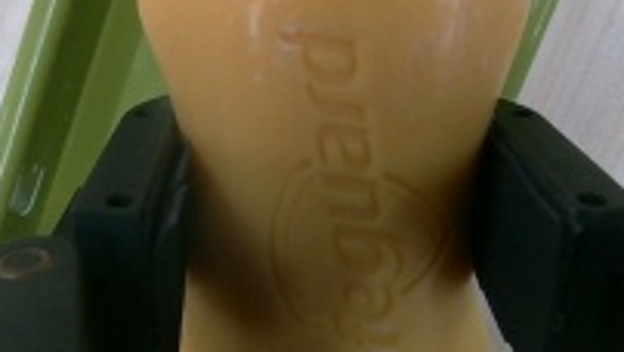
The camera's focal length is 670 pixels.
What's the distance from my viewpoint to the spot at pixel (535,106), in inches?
Approximately 6.6 in.
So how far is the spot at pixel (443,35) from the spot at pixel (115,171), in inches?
It's about 1.6 in.
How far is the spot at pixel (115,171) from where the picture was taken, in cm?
Its depth is about 7.7 cm.
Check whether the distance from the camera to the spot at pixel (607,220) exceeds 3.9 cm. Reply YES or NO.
YES
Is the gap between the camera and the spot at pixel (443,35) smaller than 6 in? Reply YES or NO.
YES
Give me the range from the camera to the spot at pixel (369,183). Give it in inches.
3.1 in or so.
